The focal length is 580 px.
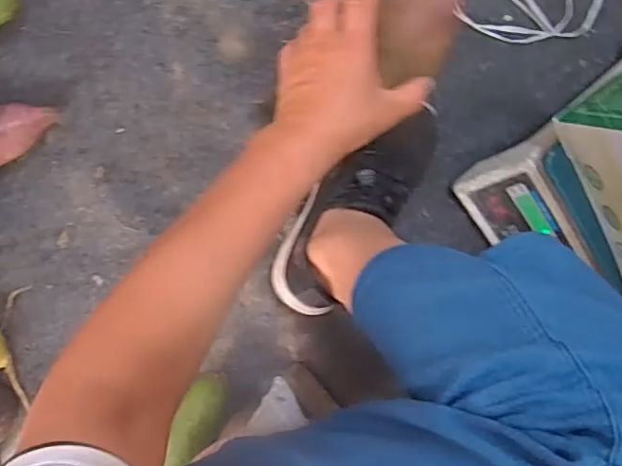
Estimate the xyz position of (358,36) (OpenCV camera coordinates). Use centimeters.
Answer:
(3.5, -13.9, 39.3)

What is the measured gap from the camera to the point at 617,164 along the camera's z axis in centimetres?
43.6

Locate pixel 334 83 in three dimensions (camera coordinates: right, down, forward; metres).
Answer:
(0.017, -0.102, 0.384)

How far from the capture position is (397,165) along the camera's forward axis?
1.856ft

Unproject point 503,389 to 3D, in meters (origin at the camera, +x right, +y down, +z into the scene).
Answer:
(0.091, 0.070, 0.254)

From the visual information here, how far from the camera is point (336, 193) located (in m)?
0.539

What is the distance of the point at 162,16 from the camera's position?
1.800 ft

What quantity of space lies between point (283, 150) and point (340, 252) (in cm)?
13.4

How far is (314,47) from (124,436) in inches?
11.15

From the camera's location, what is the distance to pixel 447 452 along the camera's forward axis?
0.254 m

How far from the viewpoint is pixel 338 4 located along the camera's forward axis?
1.320 ft

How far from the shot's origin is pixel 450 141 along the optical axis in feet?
2.065

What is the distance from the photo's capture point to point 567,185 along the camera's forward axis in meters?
0.537

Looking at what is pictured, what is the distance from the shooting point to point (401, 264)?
38.9cm
